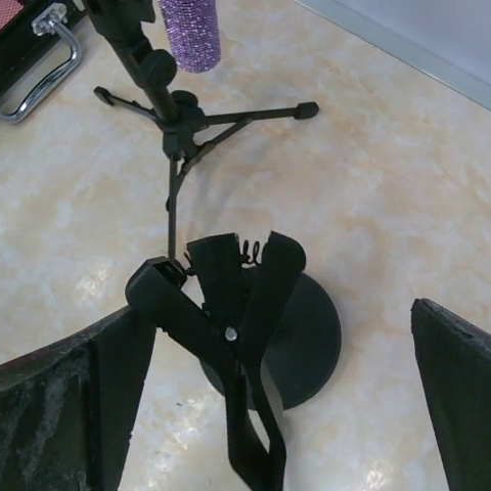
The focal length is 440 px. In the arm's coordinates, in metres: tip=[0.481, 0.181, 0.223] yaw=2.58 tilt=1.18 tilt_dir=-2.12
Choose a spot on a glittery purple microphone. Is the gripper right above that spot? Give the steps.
Glittery purple microphone: at (193, 55)
Going straight down, the gripper lands at: (283, 309)
Offset right in the picture ≈ -0.071 m
Offset up in the picture ≈ 0.206 m
Picture right, in the arm's axes = (cos(yaw), sin(yaw)) = (cos(2.58), sin(2.58)) = (-0.846, 0.533)
Picture up, in the arm's axes = (-sin(yaw), cos(yaw)) = (-0.533, -0.846)
Move = offset right × picture right + offset up × picture up = -0.071 × (-0.846, 0.533) + 0.206 × (-0.533, -0.846) = (-0.050, -0.212) m
New position = tip + move = (0.481, 0.181) + (-0.050, -0.212) = (0.431, -0.031) m
Length of the move = √((-0.050)² + (-0.212)²) = 0.218 m
Lined up (within 0.02 m)? 0.218 ≥ 0.02, so no
